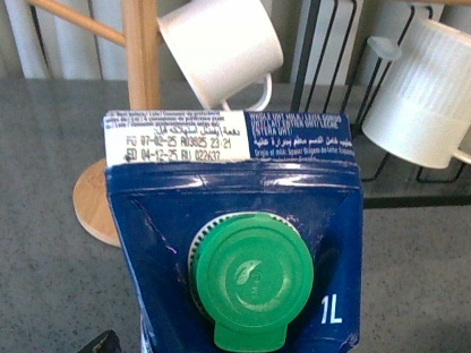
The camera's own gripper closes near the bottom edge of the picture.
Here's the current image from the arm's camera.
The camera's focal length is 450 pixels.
Query: How far do I need to slide sideways to line up with the green screw cap (millimetres)? Reply in plain English.
Result: Measured left/right from the fingertips, the green screw cap sits 11 mm to the left.
Query: Are my finger tips less than 200 mm off from the small white cup at x=221, y=37?
Result: No.
Query: by how far is the green screw cap above or below the gripper axis in the wrist cam image
(in millimetres) Reply in plain English.
Result: Seen from the wrist camera, the green screw cap sits off the gripper axis vertically, at 9 mm up.
Query: how much further forward from fingertips to the green screw cap
(in millimetres) Reply in plain English.
Result: Moving straight along its axis, the tool tip reaches the level of the green screw cap after 12 mm.
